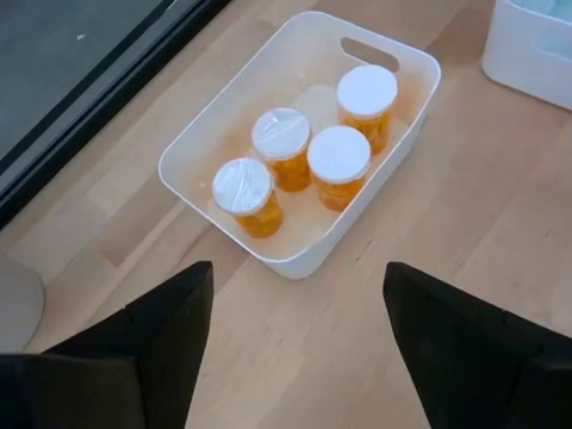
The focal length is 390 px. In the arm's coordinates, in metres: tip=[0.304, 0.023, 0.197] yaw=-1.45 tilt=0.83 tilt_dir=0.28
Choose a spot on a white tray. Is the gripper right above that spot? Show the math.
White tray: at (291, 73)
Where the gripper would land: (322, 366)
Offset right in the image: about -0.010 m
Offset up in the image: about 0.257 m
Image right, in the arm's axes = (cos(yaw), sin(yaw)) = (cos(-1.45), sin(-1.45)) = (0.121, -0.993)
Image up, in the arm's axes = (-sin(yaw), cos(yaw)) = (0.993, 0.121)
Move = offset right * image right + offset up * image up = -0.010 * (0.121, -0.993) + 0.257 * (0.993, 0.121) = (0.254, 0.041) m
Goal = tip + move = (0.304, 0.023) + (0.254, 0.041) = (0.558, 0.064) m
Distance to move = sqrt(0.254^2 + 0.041^2) = 0.257 m
Lined up (within 0.02 m)? 0.257 >= 0.02, so no
